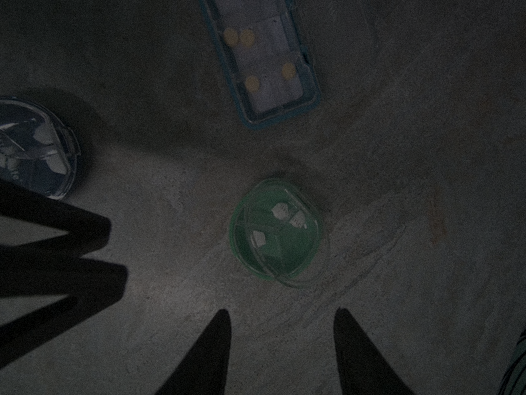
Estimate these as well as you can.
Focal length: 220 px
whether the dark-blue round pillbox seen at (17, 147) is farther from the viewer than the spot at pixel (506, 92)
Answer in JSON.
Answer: {"answer": false}
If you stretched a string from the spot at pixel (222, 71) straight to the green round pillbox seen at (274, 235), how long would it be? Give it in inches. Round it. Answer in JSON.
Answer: {"answer_in": 5}
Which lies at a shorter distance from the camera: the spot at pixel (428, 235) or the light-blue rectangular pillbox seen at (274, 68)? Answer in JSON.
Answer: {"answer": "light-blue rectangular pillbox seen at (274, 68)"}
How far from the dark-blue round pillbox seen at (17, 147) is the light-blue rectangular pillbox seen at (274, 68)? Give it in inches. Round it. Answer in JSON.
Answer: {"answer_in": 8}
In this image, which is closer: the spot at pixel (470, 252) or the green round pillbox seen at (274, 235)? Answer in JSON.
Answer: {"answer": "green round pillbox seen at (274, 235)"}
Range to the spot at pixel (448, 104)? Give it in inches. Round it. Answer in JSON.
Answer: {"answer_in": 8}
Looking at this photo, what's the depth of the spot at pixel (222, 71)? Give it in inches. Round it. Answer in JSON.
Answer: {"answer_in": 7}
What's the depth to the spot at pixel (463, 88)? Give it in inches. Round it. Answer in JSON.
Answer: {"answer_in": 8}
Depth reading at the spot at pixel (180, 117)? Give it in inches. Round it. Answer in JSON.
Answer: {"answer_in": 7}
